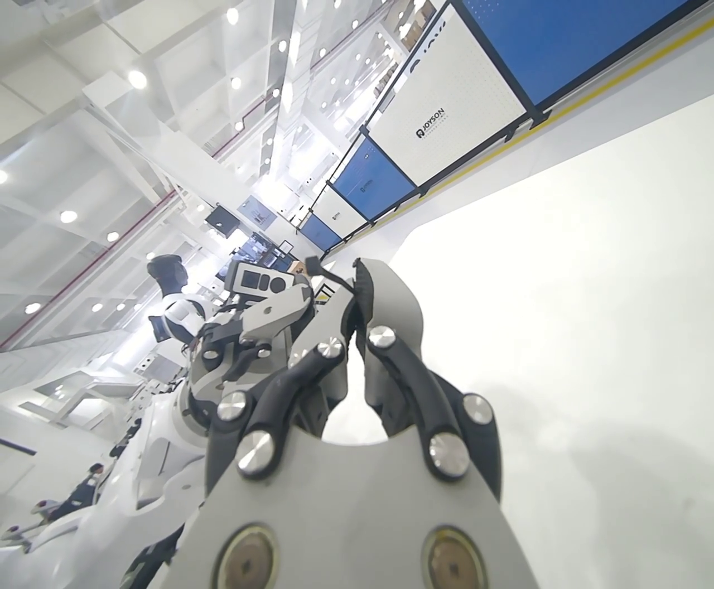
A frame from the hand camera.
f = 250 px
<question>Find the depth of the spot at pixel (180, 114).
(A) 3.9 m (B) 2.0 m</question>
<answer>A</answer>
<question>From where this photo was taken, how far away is the spot at pixel (587, 329)? A rough figure will do.</question>
<answer>0.2 m.</answer>
<question>How far into the scene is the spot at pixel (569, 97), counting from the camera?
(A) 1.0 m (B) 0.3 m (C) 0.5 m (D) 2.0 m</question>
<answer>D</answer>
<question>Depth of the spot at pixel (105, 51) from the viewer?
(A) 5.6 m (B) 7.9 m (C) 2.8 m (D) 3.9 m</question>
<answer>C</answer>
<question>Estimate depth: the spot at pixel (582, 115).
(A) 1.7 m (B) 0.5 m (C) 0.9 m</question>
<answer>A</answer>
<question>distance camera the spot at pixel (595, 213)
(A) 0.5 m (B) 0.2 m (C) 0.3 m</question>
<answer>C</answer>
